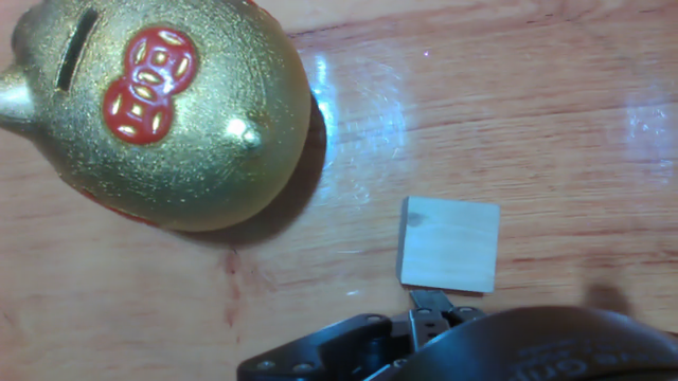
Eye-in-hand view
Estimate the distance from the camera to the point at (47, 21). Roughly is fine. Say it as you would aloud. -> Two hundred ten millimetres
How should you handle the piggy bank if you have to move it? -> Gently, with a secure grip, avoiding drops.
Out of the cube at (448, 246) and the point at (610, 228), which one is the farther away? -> The point at (610, 228)
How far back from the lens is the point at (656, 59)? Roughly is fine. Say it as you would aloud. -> Three hundred twelve millimetres
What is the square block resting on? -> The square block is resting on the wooden surface.
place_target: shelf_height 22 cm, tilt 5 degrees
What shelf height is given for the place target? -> The shelf height given is 22 cm.
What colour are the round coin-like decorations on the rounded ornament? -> Red with gold details.
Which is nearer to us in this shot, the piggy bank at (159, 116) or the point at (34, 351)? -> The piggy bank at (159, 116)
